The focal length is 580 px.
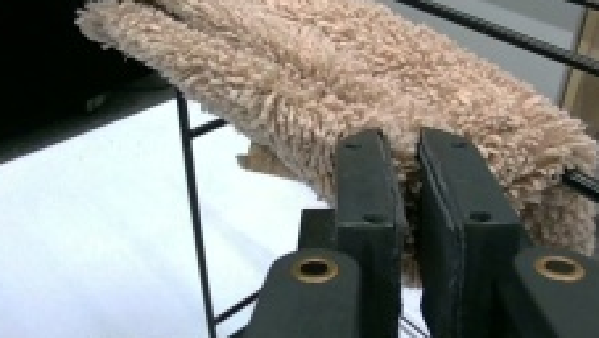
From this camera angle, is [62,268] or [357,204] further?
[62,268]

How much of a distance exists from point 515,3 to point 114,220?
120.5 centimetres

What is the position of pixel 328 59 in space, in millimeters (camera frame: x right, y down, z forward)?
(7, -24, 125)

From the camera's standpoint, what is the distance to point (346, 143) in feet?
0.321

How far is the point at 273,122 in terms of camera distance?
11.8 cm

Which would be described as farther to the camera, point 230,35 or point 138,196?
point 138,196

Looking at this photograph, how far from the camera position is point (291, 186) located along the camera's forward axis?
0.532m

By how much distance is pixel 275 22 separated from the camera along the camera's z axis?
14.2 cm

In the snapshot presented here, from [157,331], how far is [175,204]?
13.3cm

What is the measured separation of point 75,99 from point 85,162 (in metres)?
1.260

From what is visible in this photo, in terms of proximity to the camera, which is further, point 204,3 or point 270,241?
point 270,241

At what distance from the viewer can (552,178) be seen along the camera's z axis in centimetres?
9.1

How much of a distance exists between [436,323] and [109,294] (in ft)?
1.285

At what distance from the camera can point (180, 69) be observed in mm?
130

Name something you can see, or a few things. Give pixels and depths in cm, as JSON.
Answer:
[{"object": "towel", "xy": [346, 101], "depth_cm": 11.6}]

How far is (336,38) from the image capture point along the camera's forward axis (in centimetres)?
14.1

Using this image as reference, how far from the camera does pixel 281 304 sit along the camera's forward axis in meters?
0.064

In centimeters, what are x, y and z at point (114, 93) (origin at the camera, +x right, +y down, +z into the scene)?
(-57.4, -23.9, 184.4)
